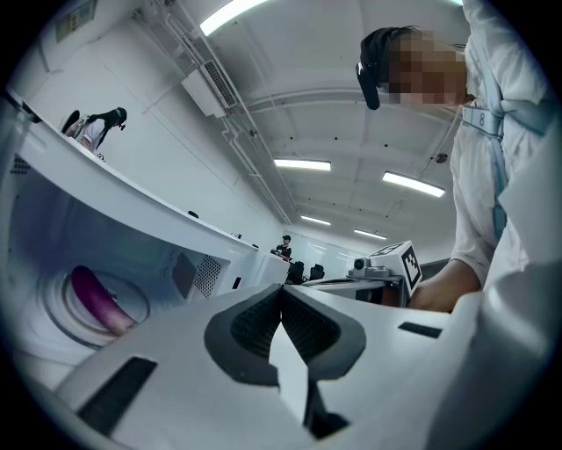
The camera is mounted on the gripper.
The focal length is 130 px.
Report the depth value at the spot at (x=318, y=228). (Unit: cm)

585.5 centimetres from the camera.

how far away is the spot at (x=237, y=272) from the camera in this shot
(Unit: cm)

Roughly 20.8 centimetres.

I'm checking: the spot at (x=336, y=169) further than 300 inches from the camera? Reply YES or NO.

NO

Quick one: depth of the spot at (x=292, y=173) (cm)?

Roughly 413.0 centimetres.

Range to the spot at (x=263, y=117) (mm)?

Approximately 2538 millimetres.

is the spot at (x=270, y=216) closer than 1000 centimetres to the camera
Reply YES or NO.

YES

